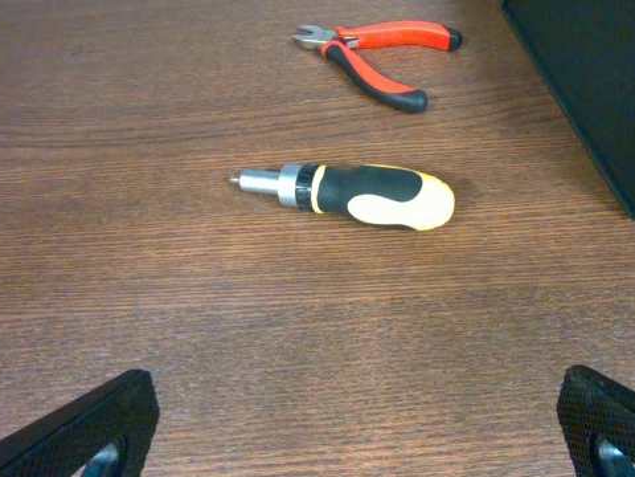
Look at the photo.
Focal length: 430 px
Operator: The screwdriver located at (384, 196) or the pliers: which one is nearer the fingertips?
Robot: screwdriver
